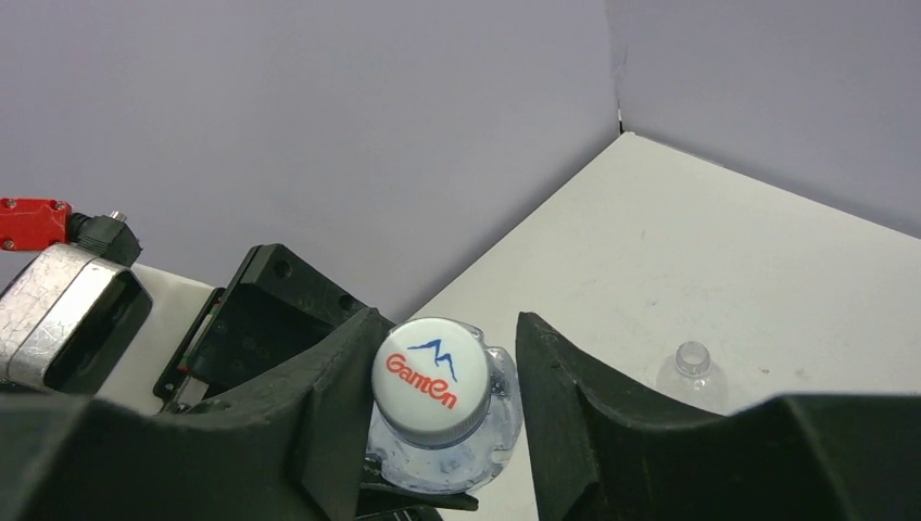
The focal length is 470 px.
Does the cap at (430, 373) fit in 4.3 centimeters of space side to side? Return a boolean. True
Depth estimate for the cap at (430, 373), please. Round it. It's about 12 centimeters away.
